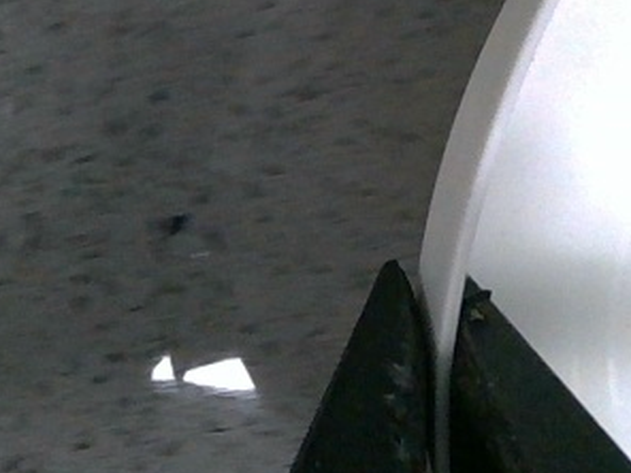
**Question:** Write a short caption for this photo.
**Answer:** Dark gripper at a white rim over a speckled surface

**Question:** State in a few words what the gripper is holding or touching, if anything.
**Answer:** the rim of a white object

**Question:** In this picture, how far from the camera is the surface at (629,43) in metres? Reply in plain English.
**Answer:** The surface at (629,43) sits about 0.114 metres away.

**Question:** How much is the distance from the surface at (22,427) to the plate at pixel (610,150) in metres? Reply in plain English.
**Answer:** Estimated: 0.097 metres.

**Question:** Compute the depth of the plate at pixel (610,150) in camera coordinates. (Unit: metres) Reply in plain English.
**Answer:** The camera is 0.117 metres from the plate at pixel (610,150).

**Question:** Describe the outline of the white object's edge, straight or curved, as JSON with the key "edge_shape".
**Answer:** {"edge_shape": "curved"}

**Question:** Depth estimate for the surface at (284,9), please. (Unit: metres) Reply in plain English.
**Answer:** 0.137 metres, roughly.

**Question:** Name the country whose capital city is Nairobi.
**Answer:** Kenya

